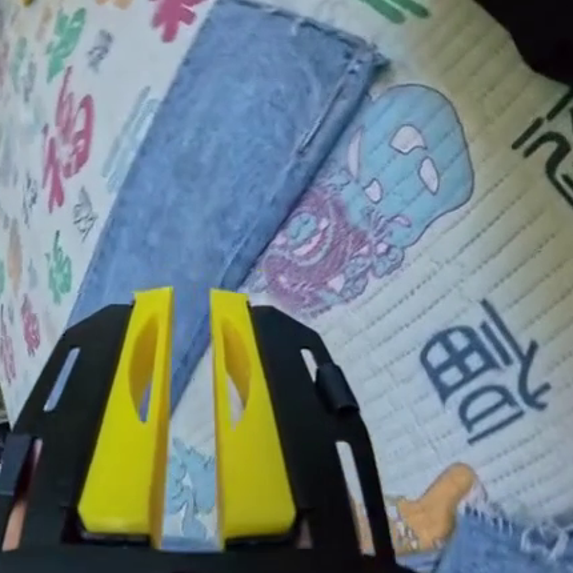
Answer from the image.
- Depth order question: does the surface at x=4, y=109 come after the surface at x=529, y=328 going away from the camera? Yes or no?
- yes
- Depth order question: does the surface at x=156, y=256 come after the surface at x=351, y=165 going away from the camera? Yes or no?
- yes
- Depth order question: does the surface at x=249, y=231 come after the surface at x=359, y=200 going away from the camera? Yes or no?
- yes
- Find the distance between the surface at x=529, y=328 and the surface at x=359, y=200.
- Looks like 4.2in.
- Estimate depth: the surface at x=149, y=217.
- The surface at x=149, y=217 sits about 12.1in away.
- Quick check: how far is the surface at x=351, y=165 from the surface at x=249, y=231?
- 3.1in
